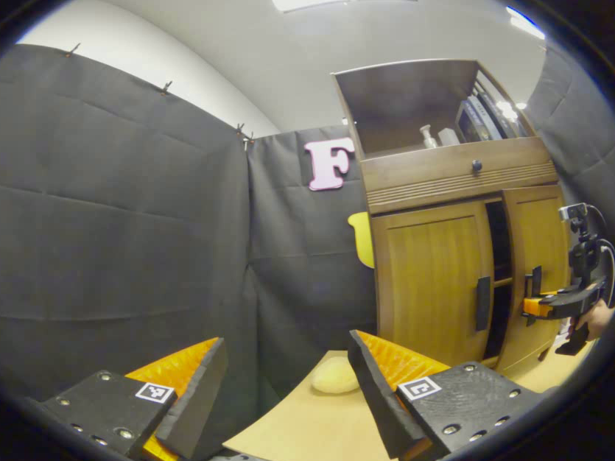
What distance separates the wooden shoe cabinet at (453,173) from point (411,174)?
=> 3.9 in
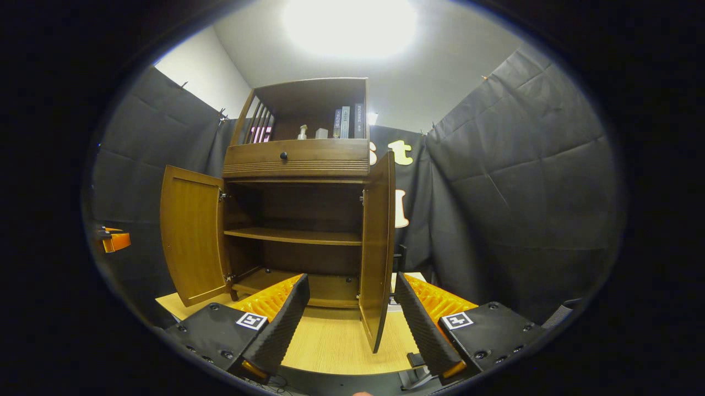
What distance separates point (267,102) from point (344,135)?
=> 21.9 in
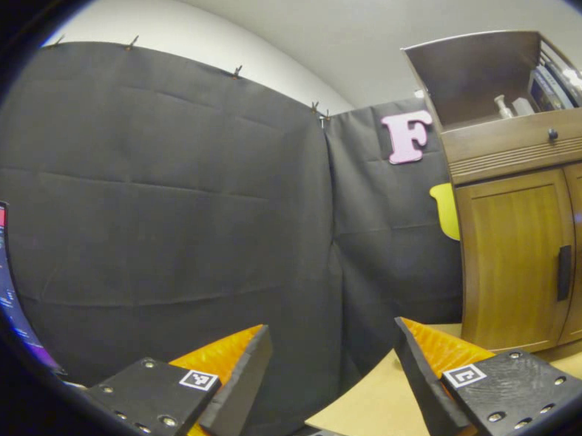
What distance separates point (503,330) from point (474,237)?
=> 9.2 in
